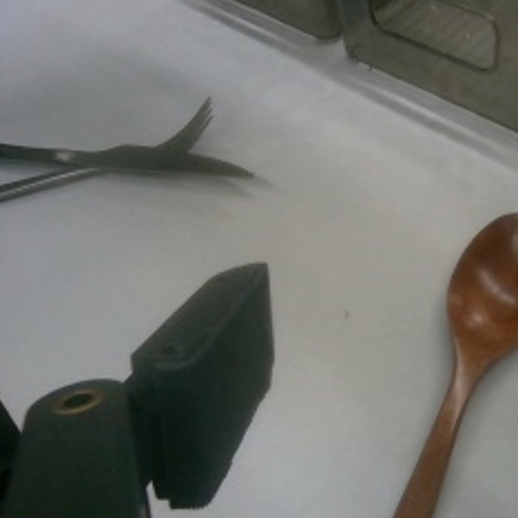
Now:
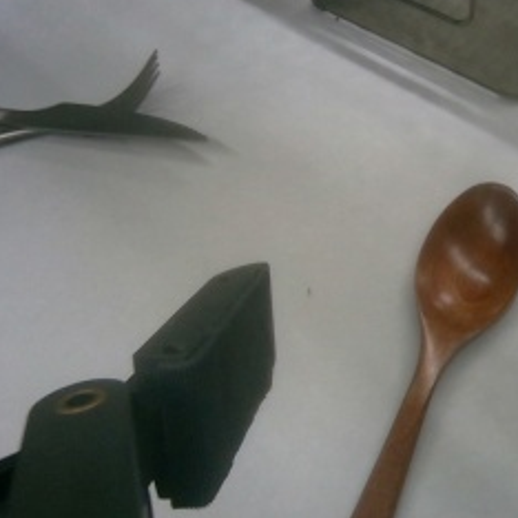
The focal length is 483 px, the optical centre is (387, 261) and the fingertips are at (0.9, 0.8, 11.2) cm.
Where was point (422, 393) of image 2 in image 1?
[456, 408]
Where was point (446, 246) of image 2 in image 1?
[475, 271]
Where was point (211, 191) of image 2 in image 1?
[255, 223]
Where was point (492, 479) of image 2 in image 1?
out of view
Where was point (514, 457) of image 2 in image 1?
out of view
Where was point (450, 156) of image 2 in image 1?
[477, 190]
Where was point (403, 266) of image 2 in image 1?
[436, 291]
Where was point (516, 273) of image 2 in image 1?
out of view
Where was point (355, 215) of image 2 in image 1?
[389, 244]
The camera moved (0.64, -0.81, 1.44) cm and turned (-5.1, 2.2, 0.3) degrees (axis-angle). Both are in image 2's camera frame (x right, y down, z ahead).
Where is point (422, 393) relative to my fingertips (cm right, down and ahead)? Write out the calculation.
In image 1: (456, 408)
Lens distortion: small
Without the rotation = (456, 408) rotated by (5.1, -2.2, -0.3) degrees = (436, 361)
Disparity in y = 361 - 393 = -32 px
Pixels from centre = 361 - 261 = 100 px
Depth = (focal length * move down - pixels from centre * move ahead) / disparity = (483 * (-0.81) - 100 * 1.44) / (-32) = (-391.23 - 144) / (-32) = -535.23 / (-32) = 16.7 cm
Right of the camera = (x - centre x) * depth / focal length = (422 - 387) * 16.7 / 483 = 1.2 cm
Down from the camera = (y - centre y) * depth / focal length = (393 - 261) * 16.7 / 483 = 4.6 cm
From the fingertips = (right, down, depth) - fingertips = (1.2, 4.6, 16.7) - (0.9, 0.8, 11.2) = (0.3, 3.8, 5.5) cm
Is that point where the fingertips would close? no
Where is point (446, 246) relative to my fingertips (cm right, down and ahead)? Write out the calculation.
In image 1: (475, 271)
Lens distortion: small
Without the rotation = (475, 271) rotated by (5.1, -2.2, -0.3) degrees = (456, 228)
Disparity in y = 228 - 246 = -18 px
Pixels from centre = 228 - 261 = -33 px
Depth = (focal length * move down - pixels from centre * move ahead) / disparity = (483 * (-0.81) - (-33) * 1.44) / (-18) = (-391.23 - (-47.52)) / (-18) = -343.71 / (-18) = 19.1 cm
Right of the camera = (x - centre x) * depth / focal length = (446 - 387) * 19.1 / 483 = 2.3 cm
Down from the camera = (y - centre y) * depth / focal length = (246 - 261) * 19.1 / 483 = -0.6 cm
From the fingertips = (right, down, depth) - fingertips = (2.3, -0.6, 19.1) - (0.9, 0.8, 11.2) = (1.4, -1.4, 7.9) cm
Is that point where the fingertips would close? no
